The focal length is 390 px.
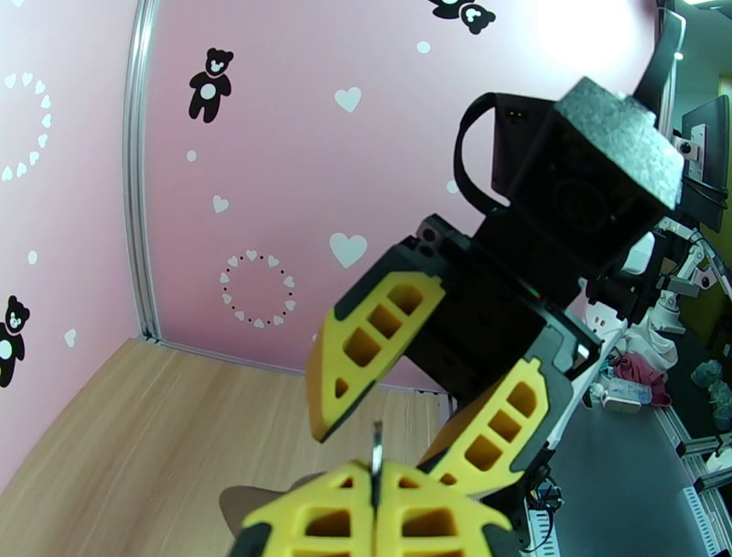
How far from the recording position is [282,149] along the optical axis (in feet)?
2.146

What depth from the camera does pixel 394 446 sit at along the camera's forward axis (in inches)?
23.37

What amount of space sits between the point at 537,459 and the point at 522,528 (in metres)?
0.130

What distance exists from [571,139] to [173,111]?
0.791m

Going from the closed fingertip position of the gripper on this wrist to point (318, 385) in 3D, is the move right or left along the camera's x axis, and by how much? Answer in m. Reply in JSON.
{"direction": "left", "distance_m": 0.019}

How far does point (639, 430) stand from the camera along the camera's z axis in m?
0.628

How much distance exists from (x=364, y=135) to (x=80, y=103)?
1.835ft

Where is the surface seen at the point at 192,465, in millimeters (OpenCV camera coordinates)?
(-280, 274, 490)

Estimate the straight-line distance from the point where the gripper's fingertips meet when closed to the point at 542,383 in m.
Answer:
0.067

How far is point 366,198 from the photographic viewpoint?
67.4 cm

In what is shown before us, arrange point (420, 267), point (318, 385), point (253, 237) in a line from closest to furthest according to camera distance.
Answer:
point (318, 385), point (420, 267), point (253, 237)

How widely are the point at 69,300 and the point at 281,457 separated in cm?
49.8

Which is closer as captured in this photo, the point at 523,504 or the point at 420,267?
the point at 420,267

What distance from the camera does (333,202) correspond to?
2.238 ft

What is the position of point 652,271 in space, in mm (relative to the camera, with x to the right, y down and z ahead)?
(337, -18, 371)

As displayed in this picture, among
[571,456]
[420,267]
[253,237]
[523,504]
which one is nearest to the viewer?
[420,267]

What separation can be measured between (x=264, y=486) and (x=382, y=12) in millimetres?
792

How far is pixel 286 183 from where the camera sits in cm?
67.8

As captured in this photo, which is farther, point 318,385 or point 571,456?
point 571,456

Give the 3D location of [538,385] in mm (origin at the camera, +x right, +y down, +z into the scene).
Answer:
(57, 34, 123)

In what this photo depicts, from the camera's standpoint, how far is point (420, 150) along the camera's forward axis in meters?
0.633

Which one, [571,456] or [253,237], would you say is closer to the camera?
[571,456]

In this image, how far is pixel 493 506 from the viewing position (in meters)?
0.480

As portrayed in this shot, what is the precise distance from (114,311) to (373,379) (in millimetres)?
817

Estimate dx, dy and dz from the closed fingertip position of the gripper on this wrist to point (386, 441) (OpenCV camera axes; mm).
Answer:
(16, 206, 513)

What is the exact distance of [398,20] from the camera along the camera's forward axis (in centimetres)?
54.7

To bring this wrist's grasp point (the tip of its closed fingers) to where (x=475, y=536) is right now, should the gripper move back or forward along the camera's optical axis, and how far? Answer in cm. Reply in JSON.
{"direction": "back", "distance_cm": 3.3}
